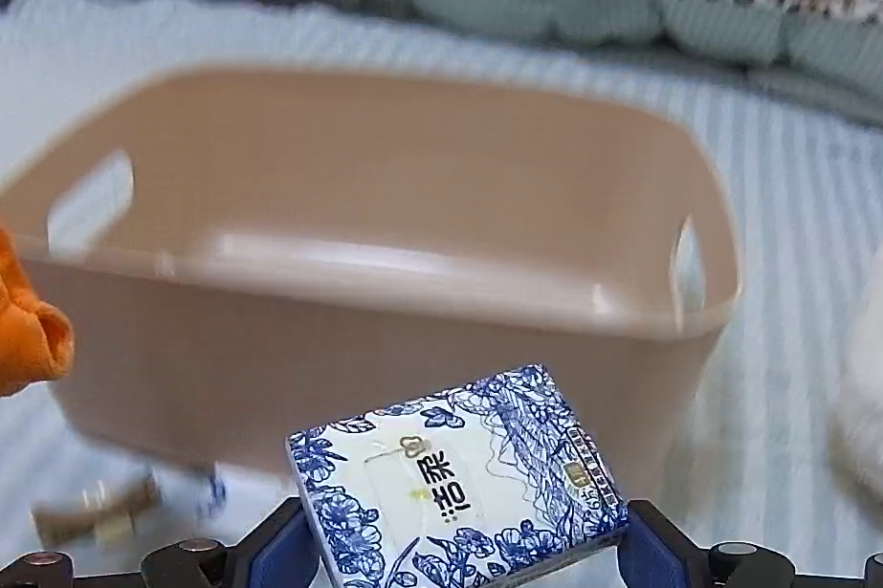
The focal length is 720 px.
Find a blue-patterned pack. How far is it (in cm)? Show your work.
Position in the image: (439, 501)
Endpoints: (319, 542), (594, 446)
Size in the image = √((594 − 319)² + (542 − 446)²) = 291 px
True size ≈ 5.5 cm
Depth = focal length × true size ÷ size in the image = 720 × 5.5 ÷ 291 = 13.6 cm
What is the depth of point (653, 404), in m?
0.221
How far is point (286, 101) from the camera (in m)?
0.366
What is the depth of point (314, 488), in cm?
12.6
